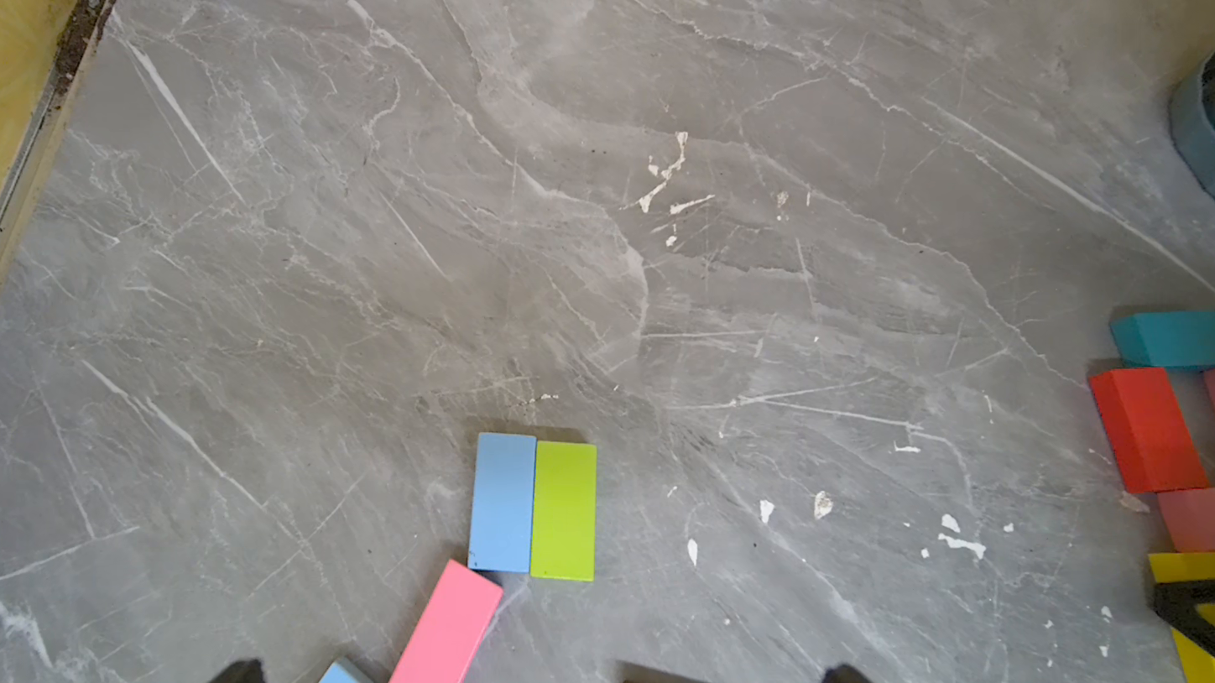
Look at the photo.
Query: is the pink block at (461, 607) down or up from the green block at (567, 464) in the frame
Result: down
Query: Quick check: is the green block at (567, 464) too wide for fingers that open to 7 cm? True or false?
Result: False.
